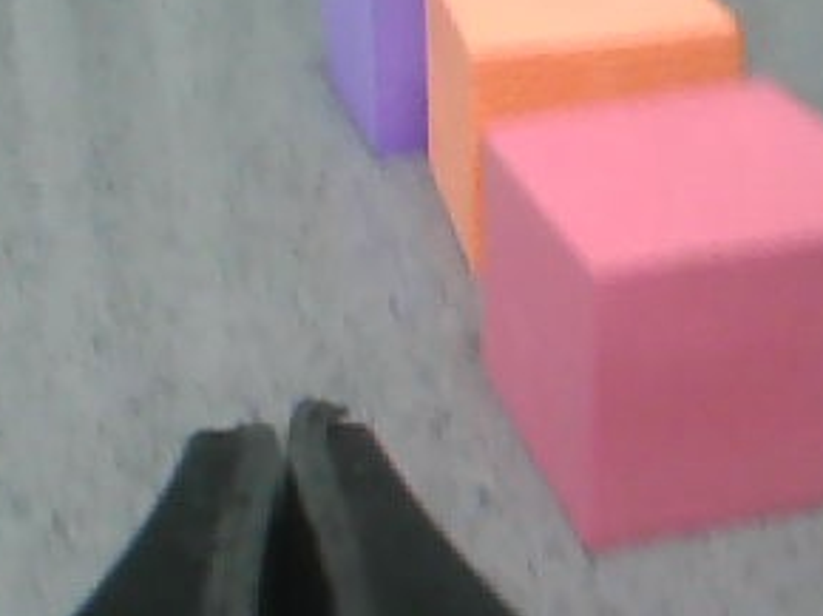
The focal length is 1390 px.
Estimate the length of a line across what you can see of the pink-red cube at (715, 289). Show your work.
Physical size ≈ 7.9 cm
Opposite edges: (679, 92), (756, 514)
Size in pixels = √((756 - 679)² + (514 - 92)²) = 429 px
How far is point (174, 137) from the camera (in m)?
0.414
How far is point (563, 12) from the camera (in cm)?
31.4
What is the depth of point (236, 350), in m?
0.309
